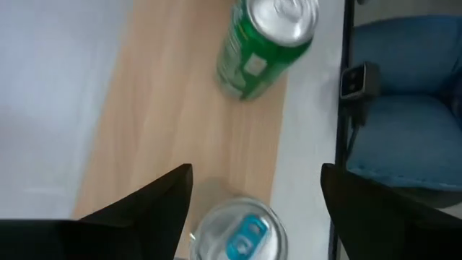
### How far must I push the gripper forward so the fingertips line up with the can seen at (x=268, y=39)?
68 mm

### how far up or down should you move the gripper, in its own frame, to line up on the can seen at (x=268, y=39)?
61 mm up

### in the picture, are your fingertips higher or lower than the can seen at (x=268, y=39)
Lower

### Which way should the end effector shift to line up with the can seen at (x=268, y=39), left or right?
Right

